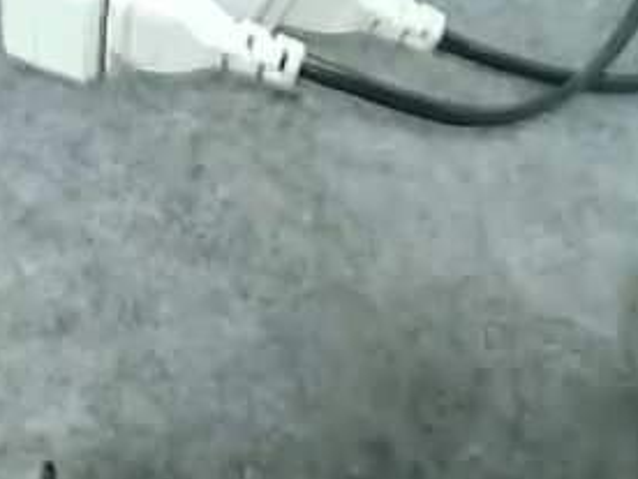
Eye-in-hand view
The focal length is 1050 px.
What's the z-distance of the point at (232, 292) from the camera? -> 0.156m
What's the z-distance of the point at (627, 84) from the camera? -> 0.187m
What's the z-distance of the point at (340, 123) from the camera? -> 0.170m
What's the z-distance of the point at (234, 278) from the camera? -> 0.157m
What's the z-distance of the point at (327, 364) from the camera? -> 0.158m
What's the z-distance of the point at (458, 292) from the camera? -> 0.169m
